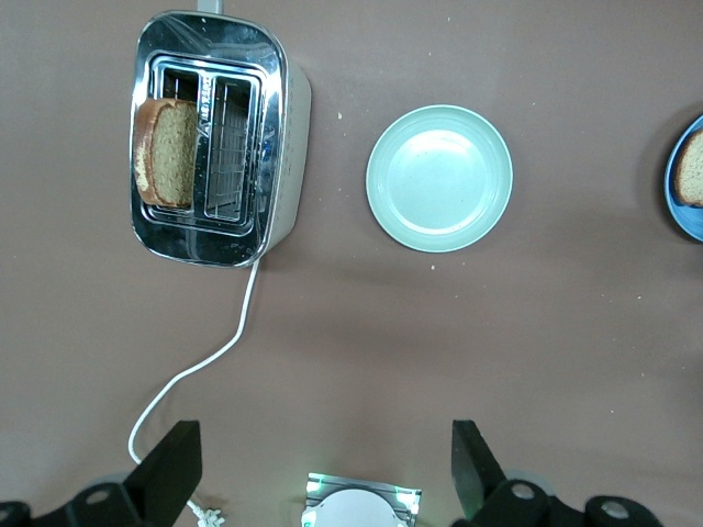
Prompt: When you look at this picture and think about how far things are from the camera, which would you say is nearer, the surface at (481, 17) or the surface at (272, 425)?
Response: Of the surface at (481, 17) and the surface at (272, 425), the one in front from the camera's view is the surface at (481, 17).

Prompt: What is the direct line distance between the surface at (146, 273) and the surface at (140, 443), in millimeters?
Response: A string stretched from the surface at (146, 273) to the surface at (140, 443) would measure 308 mm.

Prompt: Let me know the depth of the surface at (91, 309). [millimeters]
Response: In camera coordinates, the surface at (91, 309) has a depth of 673 mm.

